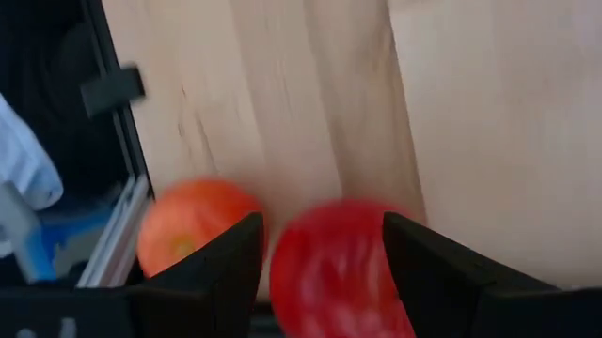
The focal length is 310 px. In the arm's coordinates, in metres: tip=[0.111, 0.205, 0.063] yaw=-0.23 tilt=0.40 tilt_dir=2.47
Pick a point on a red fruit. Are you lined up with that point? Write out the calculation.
Red fruit: at (340, 268)
Going straight down, the gripper lands at: (364, 179)
Error right in the picture ≈ 0.001 m
Error up in the picture ≈ -0.025 m
Picture right, in the arm's axes = (cos(yaw), sin(yaw)) = (cos(-0.23), sin(-0.23)) = (0.974, -0.228)
Picture up, in the arm's axes = (-sin(yaw), cos(yaw)) = (0.228, 0.974)
Move = error right × picture right + error up × picture up = 0.001 × (0.974, -0.228) + (-0.025) × (0.228, 0.974) = (-0.005, -0.025) m
New position = tip + move = (0.111, 0.205) + (-0.005, -0.025) = (0.106, 0.180) m
Distance to move = √((-0.005)² + (-0.025)²) = 0.025 m
Lined up (within 0.02 m)? 0.025 ≥ 0.02, so no
